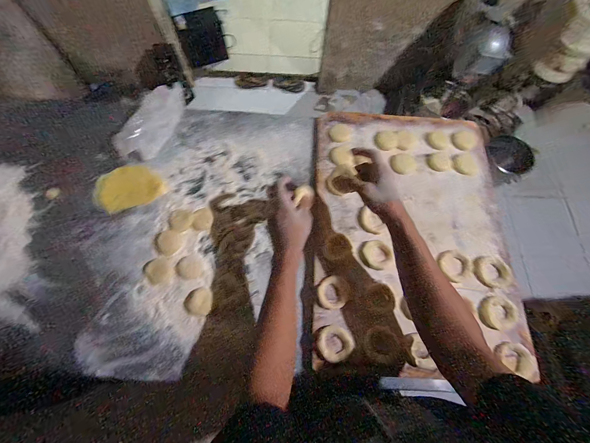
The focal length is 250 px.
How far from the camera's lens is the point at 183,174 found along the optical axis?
2.059 ft

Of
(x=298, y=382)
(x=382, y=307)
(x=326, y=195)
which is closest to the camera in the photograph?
(x=298, y=382)

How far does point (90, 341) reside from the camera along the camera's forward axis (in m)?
0.491

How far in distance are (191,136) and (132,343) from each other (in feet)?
1.613

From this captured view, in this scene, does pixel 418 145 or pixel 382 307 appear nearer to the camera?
pixel 382 307

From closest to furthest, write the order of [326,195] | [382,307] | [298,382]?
[298,382] < [382,307] < [326,195]

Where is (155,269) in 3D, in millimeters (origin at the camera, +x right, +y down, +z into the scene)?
(-301, 104, 544)

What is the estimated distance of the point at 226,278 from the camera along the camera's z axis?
54.6 centimetres

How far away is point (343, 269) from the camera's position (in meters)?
0.537

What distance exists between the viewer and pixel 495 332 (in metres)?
0.507

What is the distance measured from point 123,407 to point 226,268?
28.4 cm

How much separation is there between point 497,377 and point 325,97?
1.873 meters

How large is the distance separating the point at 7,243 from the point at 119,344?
0.353 meters

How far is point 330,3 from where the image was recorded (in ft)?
4.826

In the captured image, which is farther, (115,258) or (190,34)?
(190,34)

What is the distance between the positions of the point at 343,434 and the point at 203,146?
2.206ft

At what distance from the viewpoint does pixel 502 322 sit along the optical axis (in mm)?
511

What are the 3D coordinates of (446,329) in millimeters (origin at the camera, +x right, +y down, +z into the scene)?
(230, 164, 384)

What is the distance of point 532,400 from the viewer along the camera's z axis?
12.29 inches

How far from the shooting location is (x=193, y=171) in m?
0.632

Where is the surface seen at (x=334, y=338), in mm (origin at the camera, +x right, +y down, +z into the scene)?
(76, 227, 490)

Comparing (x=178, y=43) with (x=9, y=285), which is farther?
(x=178, y=43)

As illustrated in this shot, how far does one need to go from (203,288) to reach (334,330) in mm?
283
